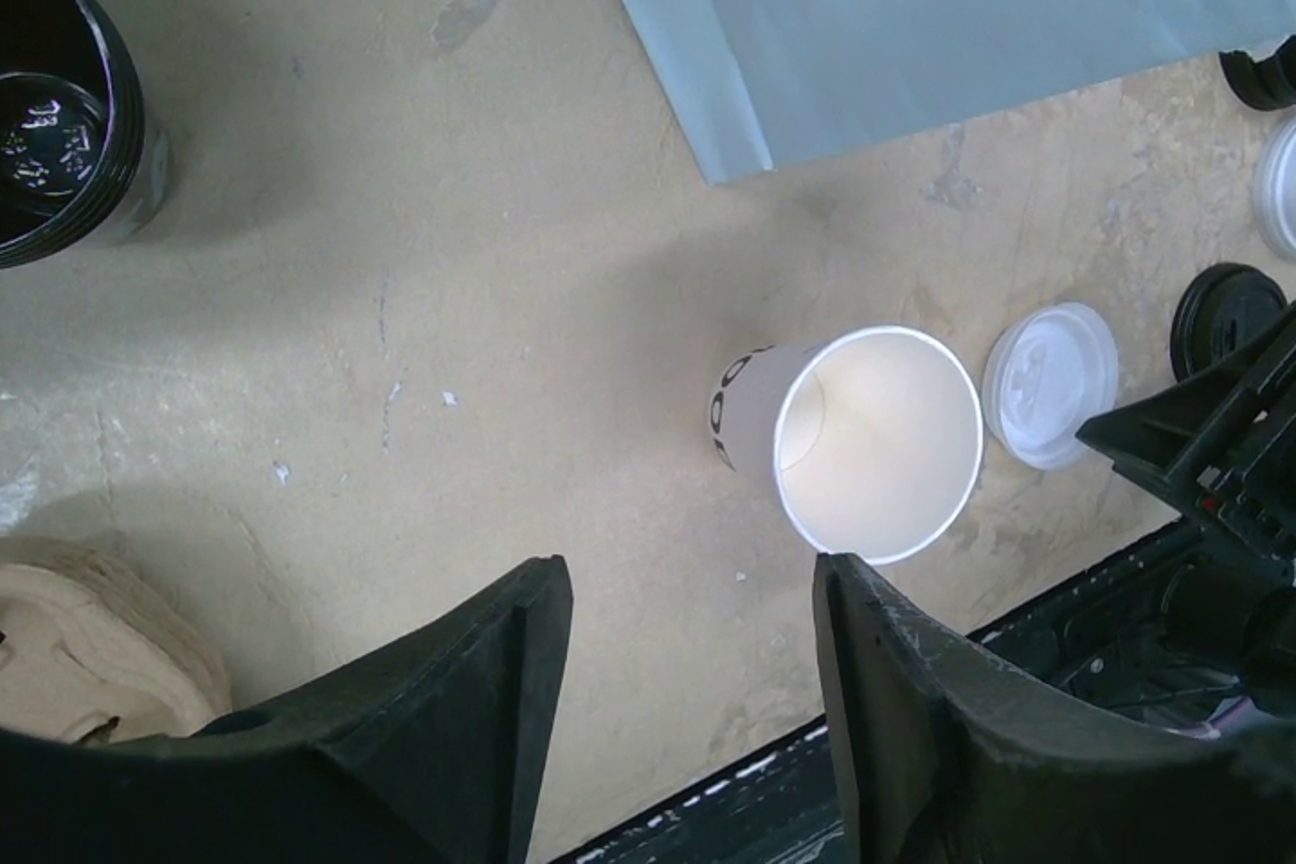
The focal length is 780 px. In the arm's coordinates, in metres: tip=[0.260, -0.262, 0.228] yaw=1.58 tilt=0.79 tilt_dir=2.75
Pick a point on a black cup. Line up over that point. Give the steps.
Black cup: at (40, 126)
Spot straight below the gripper: (542, 441)
Gap right in the image ~ -0.162 m
Gap up in the image ~ 0.112 m
Image right, in the arm's axes = (cos(yaw), sin(yaw)) = (cos(1.58), sin(1.58)) = (-0.009, 1.000)
Image up, in the arm's axes = (-sin(yaw), cos(yaw)) = (-1.000, -0.009)
Move = gap right * image right + gap up * image up = -0.162 * (-0.009, 1.000) + 0.112 * (-1.000, -0.009) = (-0.111, -0.163) m
New position = tip + move = (0.260, -0.262) + (-0.111, -0.163) = (0.149, -0.425) m
Length of the move = sqrt((-0.111)**2 + (-0.163)**2) = 0.197 m
Lined up before the move (within 0.02 m)? 0.197 >= 0.02, so no
